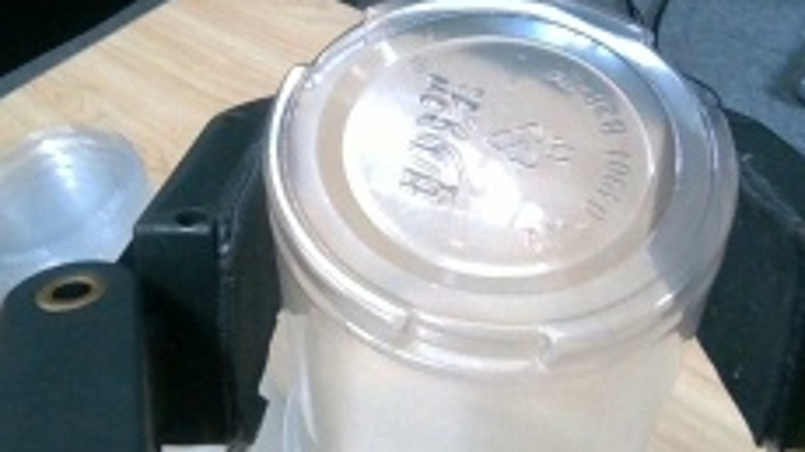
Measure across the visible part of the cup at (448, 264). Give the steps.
Real size ≈ 4.6 cm
Edges: (281, 264), (715, 264)
Size in pixels = 715 − 281 = 434 px
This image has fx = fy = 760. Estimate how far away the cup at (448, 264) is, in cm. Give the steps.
Depth = focal length × real size ÷ size in pixels = 760 × 4.6 ÷ 434 = 8.1 cm
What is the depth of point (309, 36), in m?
0.559
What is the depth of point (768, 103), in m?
1.353
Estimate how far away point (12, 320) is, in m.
0.067
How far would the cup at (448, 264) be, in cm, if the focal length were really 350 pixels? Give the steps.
Depth = focal length × real size ÷ size in pixels = 350 × 4.6 ÷ 434 = 3.7 cm
